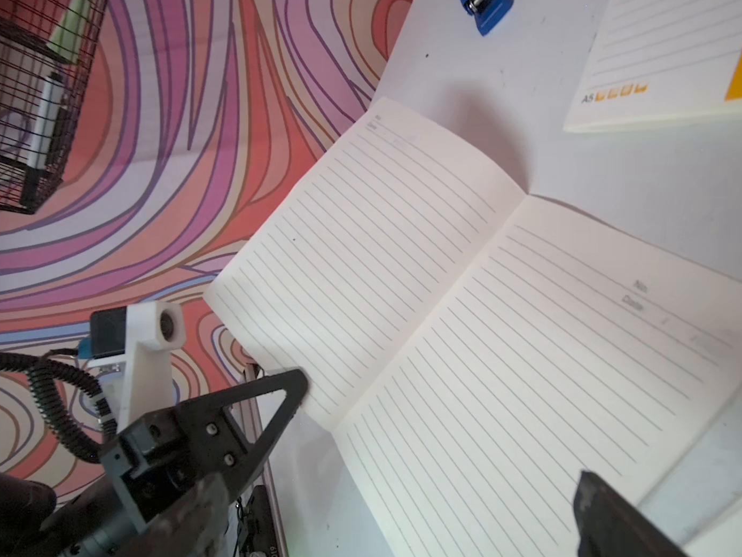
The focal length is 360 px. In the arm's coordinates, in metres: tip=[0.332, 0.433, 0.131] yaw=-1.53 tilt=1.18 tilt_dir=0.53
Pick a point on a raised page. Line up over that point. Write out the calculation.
Raised page: at (367, 230)
Spot straight below the gripper: (598, 496)
Gap right in the image ≈ -0.102 m
Gap up in the image ≈ 0.162 m
Image right, in the arm's axes = (cos(yaw), sin(yaw)) = (cos(-1.53), sin(-1.53)) = (0.041, -0.999)
Image up, in the arm's axes = (-sin(yaw), cos(yaw)) = (0.999, 0.041)
Move = gap right × image right + gap up × image up = -0.102 × (0.041, -0.999) + 0.162 × (0.999, 0.041) = (0.158, 0.109) m
Target = tip + move = (0.332, 0.433) + (0.158, 0.109) = (0.490, 0.542) m
Distance to move = √(0.158² + 0.109²) = 0.192 m
Lined up before the move (within 0.02 m)? 0.192 ≥ 0.02, so no
